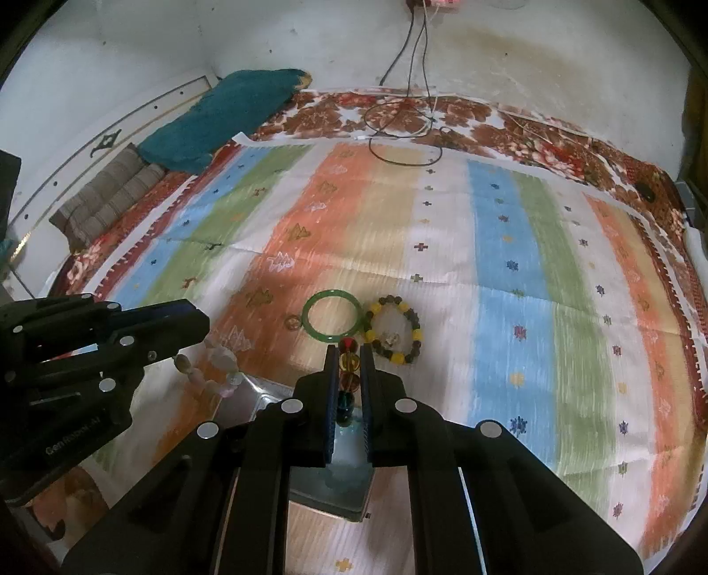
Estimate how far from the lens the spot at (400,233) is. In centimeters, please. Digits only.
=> 40.7
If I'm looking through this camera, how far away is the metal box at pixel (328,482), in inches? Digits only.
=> 8.3
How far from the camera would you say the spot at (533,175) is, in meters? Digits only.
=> 0.521
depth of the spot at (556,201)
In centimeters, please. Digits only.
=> 45.9
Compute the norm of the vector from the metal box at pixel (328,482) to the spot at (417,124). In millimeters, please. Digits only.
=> 831
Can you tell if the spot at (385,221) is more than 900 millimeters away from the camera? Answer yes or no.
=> No
